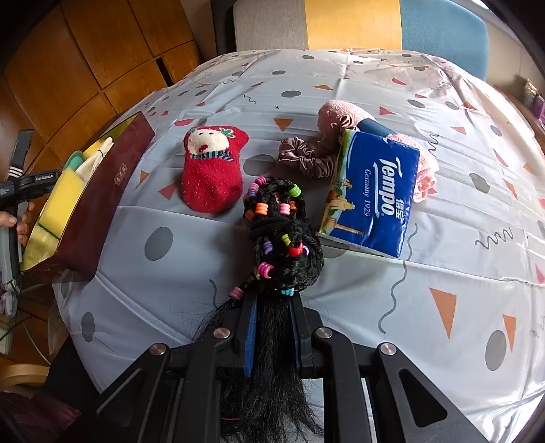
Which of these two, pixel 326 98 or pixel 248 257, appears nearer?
pixel 248 257

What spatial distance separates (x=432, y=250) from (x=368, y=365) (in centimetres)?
10.6

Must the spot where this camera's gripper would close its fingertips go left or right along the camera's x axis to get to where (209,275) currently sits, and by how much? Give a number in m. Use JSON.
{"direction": "left", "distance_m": 0.043}

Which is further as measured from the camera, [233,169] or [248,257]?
[233,169]

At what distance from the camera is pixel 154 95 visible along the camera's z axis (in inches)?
21.26

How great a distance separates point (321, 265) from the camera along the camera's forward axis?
0.380 ft

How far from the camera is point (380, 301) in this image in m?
0.111

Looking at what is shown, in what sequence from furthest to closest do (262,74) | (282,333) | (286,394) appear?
(262,74) > (282,333) > (286,394)

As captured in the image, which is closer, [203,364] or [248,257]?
[203,364]

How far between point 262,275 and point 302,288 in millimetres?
23

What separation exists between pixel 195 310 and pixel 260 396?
0.244 feet

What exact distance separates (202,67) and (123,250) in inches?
33.83

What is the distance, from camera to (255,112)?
243 millimetres

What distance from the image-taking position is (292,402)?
7.2 centimetres

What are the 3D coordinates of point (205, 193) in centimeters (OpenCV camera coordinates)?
(-5.2, -3.6, 15.8)

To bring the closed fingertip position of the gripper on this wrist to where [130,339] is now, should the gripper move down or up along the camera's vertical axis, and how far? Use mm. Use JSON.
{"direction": "down", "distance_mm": 41}

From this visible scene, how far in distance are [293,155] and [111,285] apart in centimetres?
20.1

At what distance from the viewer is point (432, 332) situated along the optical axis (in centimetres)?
9.2

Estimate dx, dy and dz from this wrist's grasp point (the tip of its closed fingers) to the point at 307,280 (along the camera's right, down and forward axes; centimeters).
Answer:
(1.8, -1.4, -2.3)

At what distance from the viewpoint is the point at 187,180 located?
0.163 meters

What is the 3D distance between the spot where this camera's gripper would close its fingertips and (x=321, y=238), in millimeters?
50

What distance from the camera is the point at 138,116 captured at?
240mm

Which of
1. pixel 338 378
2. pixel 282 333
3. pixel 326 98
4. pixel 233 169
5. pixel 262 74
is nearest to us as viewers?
pixel 338 378

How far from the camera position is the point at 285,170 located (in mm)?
177

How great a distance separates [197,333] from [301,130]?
0.215m

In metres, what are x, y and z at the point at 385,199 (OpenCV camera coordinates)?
(0.065, -0.022, 0.106)

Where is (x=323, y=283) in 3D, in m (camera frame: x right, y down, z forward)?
(0.032, 0.028, 0.124)
